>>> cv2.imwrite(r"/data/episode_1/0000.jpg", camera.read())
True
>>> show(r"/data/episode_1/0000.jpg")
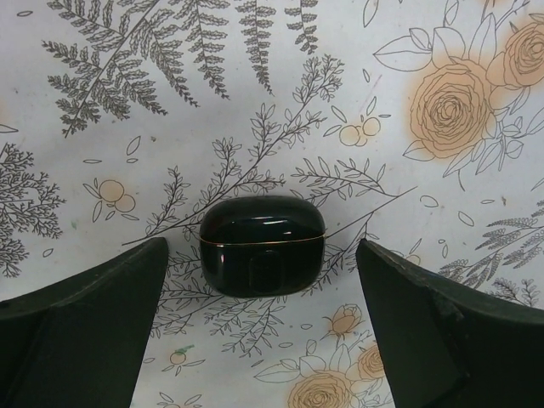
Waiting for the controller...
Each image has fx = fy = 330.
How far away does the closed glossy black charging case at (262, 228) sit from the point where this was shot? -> 0.132 m.
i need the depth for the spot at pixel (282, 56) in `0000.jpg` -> 0.132 m.
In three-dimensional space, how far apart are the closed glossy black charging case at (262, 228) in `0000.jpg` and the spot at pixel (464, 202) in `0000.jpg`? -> 0.107 m.
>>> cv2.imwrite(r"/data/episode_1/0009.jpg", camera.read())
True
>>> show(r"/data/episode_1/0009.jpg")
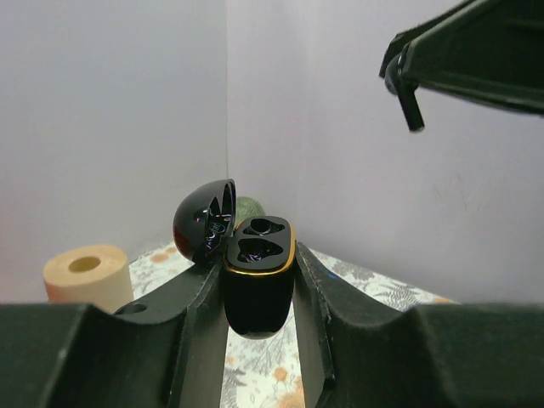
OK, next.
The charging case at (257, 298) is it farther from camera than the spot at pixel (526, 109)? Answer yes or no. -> No.
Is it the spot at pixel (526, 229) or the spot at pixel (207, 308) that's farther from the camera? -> The spot at pixel (526, 229).
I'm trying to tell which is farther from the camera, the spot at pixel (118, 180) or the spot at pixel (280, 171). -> The spot at pixel (280, 171).
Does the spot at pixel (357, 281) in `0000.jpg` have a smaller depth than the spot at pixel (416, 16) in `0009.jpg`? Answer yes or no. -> Yes.
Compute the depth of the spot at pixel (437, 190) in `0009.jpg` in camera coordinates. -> 0.636 m.
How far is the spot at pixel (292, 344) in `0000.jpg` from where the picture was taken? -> 0.181 m.
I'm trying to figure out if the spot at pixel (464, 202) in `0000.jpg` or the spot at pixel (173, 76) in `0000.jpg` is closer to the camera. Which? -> The spot at pixel (173, 76) in `0000.jpg`.
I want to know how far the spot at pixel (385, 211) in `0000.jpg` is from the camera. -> 0.161 m.
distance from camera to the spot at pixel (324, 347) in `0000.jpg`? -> 0.184 m.
